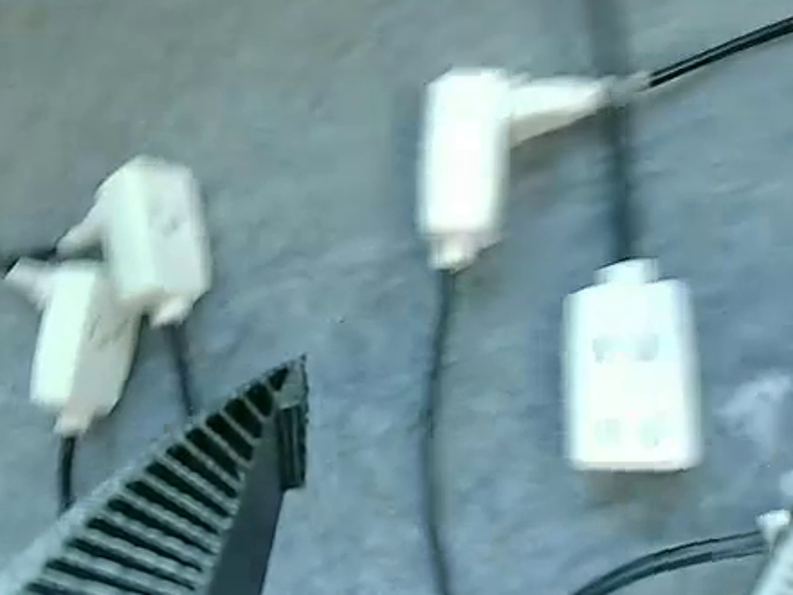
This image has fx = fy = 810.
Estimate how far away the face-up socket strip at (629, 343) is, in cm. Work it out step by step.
True size ≈ 6.1 cm
Edge pixels: (626, 262), (634, 471)
Size in the image = √((634 - 626)² + (471 - 262)²) = 209 px
Distance from the camera = focal length · true size / size in the image = 810 · 6.1 / 209 = 23.6 cm
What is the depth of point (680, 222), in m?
0.25
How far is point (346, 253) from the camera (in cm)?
30.4
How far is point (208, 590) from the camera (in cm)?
8.9
